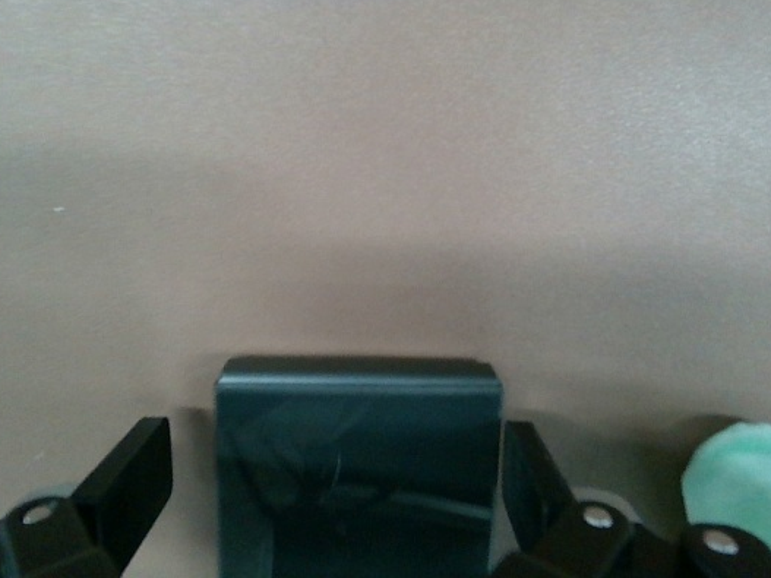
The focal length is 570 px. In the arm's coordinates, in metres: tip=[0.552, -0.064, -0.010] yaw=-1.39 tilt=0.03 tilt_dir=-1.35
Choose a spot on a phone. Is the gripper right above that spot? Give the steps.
Phone: at (357, 461)
Spot straight below the gripper: (342, 435)
Error right in the image: about 0.004 m
Error up in the image: about 0.001 m
Image right, in the arm's axes = (cos(yaw), sin(yaw)) = (cos(-1.39), sin(-1.39)) = (0.180, -0.984)
Image up, in the arm's axes = (-sin(yaw), cos(yaw)) = (0.984, 0.180)
Move = error right * image right + error up * image up = 0.004 * (0.180, -0.984) + 0.001 * (0.984, 0.180) = (0.002, -0.004) m
Goal = tip + move = (0.552, -0.064) + (0.002, -0.004) = (0.554, -0.068) m
Length of the move = sqrt(0.002^2 + (-0.004)^2) = 0.004 m
Lined up (within 0.02 m)? 0.004 < 0.02, so yes
